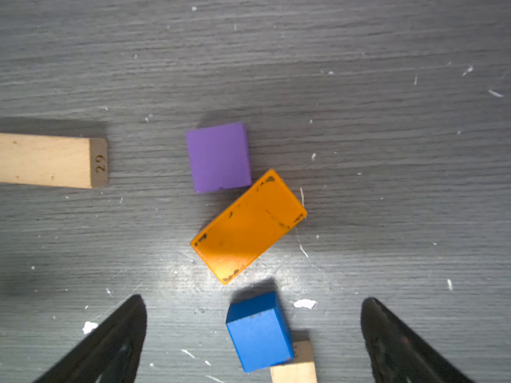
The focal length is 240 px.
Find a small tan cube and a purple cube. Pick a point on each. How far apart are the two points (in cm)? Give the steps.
Small tan cube: pixel (301, 367), depth ≈ 13.0 cm
Purple cube: pixel (217, 144), depth ≈ 11.8 cm
Gap across the image ≈ 12.2 cm
Depth gap = 13.0 − 11.8 = 1.2 cm
Total distance = √(gap across the image² + depth gap²) = √(12.2² + 1.2²) = 12.3 cm
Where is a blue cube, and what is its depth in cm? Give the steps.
Position in the image: (255, 319)
Edges: (233, 342), (286, 324)
Size in pixels = √((286 − 233)² + (342 − 324)²) = 56 px
True size ≈ 3.1 cm
Distance = focal length × true size ÷ size in pixels = 240 × 3.1 ÷ 56 = 13.3 cm
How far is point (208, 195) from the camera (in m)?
0.14
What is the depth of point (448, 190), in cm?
12.8
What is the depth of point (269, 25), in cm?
12.4
